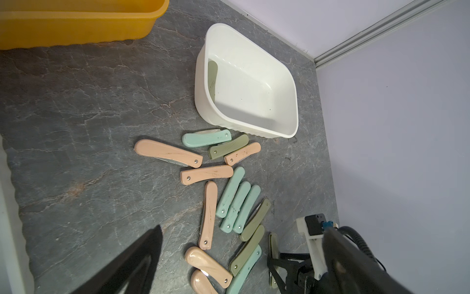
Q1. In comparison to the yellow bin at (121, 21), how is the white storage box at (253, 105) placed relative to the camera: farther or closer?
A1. farther

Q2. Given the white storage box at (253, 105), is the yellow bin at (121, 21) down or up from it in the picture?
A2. up

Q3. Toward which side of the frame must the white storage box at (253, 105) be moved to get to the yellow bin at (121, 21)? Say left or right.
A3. left

